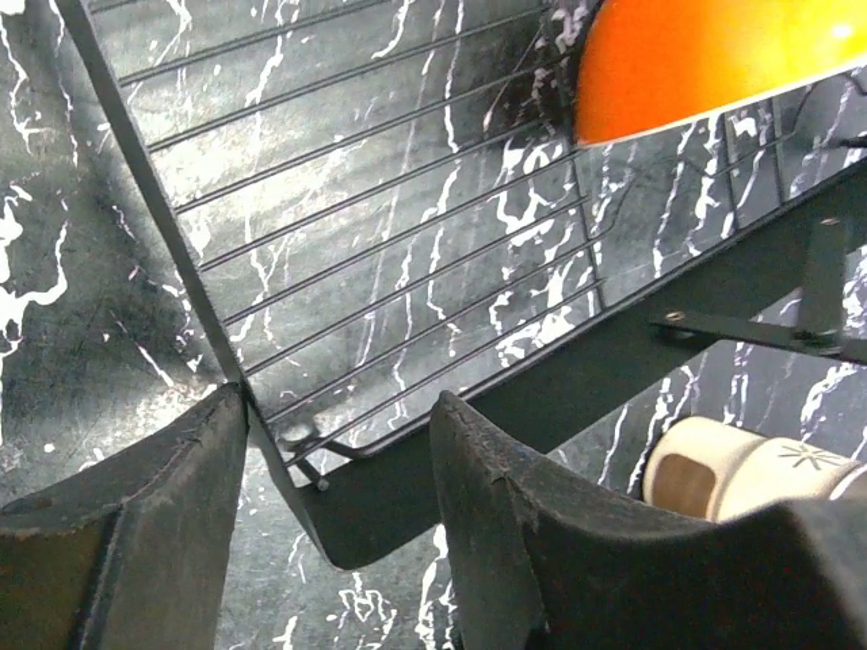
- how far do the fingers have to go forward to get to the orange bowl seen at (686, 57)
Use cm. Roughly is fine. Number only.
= 8
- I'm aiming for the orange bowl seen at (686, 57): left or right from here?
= right
